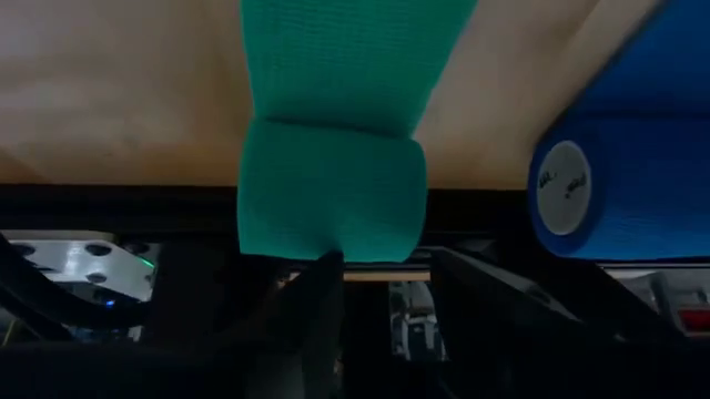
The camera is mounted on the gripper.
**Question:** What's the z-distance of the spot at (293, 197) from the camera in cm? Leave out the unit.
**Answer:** 9.5

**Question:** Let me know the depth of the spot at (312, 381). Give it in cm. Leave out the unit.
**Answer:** 6.2

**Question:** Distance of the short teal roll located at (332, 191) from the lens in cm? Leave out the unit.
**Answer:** 9.6

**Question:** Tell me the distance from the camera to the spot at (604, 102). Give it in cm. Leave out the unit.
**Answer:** 10.6

